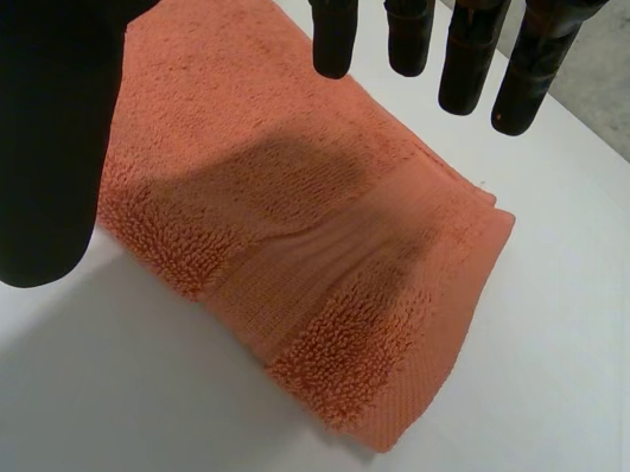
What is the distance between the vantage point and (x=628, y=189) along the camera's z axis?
1.680 ft

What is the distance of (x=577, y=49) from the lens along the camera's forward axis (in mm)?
557

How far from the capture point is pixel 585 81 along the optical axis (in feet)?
1.865

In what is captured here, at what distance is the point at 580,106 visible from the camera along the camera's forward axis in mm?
583

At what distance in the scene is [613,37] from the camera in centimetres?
53.5

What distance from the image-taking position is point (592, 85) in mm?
567

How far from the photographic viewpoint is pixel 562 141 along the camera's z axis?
1.652 feet
